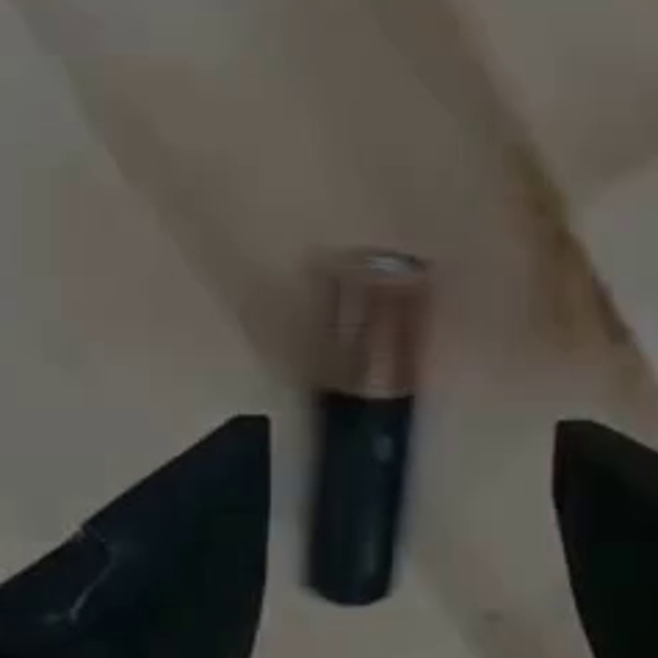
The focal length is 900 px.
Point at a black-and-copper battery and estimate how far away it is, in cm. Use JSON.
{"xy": [377, 305], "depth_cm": 12.2}
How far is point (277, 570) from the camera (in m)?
0.14
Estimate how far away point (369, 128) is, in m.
0.12
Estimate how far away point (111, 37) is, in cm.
11.5
